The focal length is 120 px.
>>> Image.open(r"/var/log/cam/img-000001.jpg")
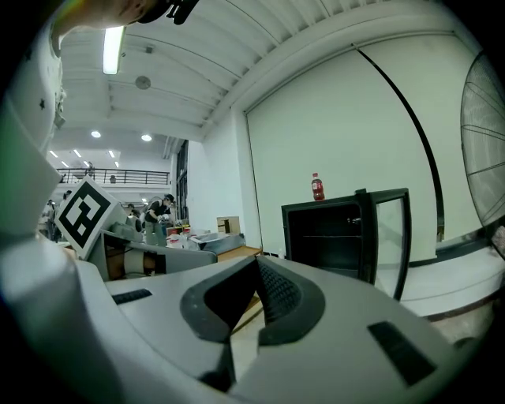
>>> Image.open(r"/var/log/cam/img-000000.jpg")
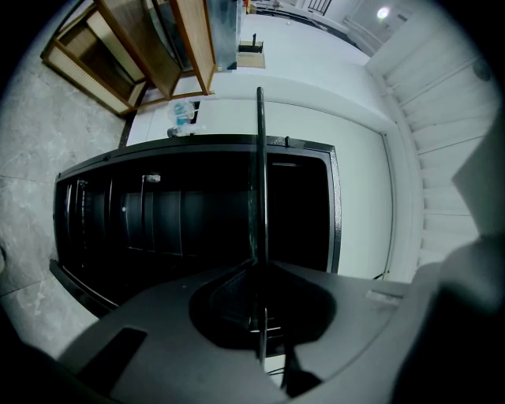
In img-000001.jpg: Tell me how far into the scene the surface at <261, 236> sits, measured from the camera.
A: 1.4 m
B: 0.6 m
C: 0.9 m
A

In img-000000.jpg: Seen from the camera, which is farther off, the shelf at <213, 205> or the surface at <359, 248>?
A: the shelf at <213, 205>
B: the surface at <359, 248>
B

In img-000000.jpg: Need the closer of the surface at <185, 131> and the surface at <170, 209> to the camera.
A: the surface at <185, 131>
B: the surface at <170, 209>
B

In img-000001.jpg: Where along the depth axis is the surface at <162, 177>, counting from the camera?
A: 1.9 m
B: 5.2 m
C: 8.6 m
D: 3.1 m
B

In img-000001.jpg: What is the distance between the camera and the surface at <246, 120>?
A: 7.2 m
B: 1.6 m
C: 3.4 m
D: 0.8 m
B

